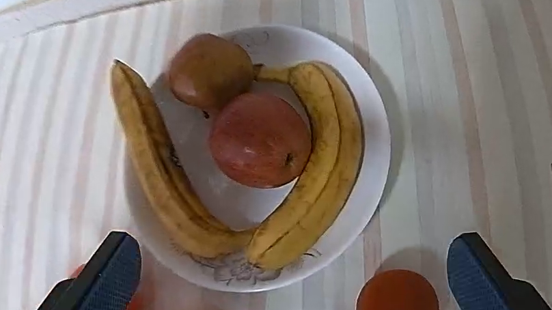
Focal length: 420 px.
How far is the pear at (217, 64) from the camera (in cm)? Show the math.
True size ≈ 6.0 cm
Endpoints: (175, 95), (242, 47)
Size in the image = √((242 - 175)² + (95 - 47)²) = 82 px
Distance from the camera = focal length · true size / size in the image = 420 · 6.0 / 82 = 30.7 cm
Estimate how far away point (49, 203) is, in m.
0.36
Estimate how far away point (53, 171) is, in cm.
37.2
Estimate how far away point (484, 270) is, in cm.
8.8
